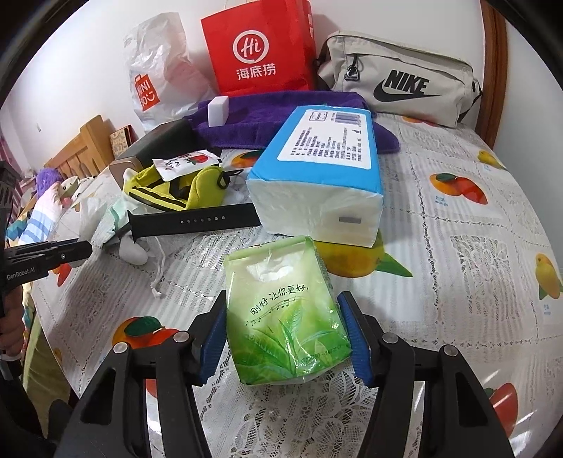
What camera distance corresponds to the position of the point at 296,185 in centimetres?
12.9

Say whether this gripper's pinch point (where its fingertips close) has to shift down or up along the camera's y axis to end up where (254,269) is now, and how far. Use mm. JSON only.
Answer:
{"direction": "up", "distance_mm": 20}

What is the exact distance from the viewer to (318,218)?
0.146m

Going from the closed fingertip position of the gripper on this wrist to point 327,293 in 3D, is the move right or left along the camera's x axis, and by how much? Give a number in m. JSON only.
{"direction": "right", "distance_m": 0.020}

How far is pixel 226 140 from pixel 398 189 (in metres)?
0.238

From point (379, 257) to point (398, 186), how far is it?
0.096m

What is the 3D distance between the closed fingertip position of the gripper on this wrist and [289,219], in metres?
0.057

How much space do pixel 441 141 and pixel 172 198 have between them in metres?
0.400

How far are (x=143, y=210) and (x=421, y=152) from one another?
0.353 metres

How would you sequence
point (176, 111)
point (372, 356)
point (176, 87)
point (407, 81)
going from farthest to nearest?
point (176, 111)
point (176, 87)
point (407, 81)
point (372, 356)

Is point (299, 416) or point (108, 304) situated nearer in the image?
point (299, 416)

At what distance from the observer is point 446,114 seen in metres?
0.300

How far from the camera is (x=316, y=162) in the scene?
0.135 meters

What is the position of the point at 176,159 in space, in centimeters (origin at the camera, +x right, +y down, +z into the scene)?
(-12.0, -8.8, 20.4)

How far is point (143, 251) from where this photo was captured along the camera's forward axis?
167 millimetres

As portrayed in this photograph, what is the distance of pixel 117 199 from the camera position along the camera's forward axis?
0.266 meters

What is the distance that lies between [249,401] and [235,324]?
4.8 centimetres

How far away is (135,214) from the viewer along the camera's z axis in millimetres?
182

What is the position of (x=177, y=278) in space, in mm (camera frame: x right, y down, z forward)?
(-88, 31, 157)

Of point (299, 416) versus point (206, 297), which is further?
point (206, 297)

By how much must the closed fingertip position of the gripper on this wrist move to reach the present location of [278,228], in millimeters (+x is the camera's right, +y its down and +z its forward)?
(-7, -45, 37)

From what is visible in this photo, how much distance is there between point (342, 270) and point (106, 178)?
50.6 cm

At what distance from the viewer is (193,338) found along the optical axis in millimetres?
74

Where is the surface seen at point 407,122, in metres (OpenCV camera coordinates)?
(0.233, -0.226, 0.324)

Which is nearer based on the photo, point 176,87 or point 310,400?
point 310,400

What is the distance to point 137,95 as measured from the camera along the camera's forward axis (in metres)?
0.380

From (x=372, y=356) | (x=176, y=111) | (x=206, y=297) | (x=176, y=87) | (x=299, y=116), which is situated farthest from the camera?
(x=176, y=111)
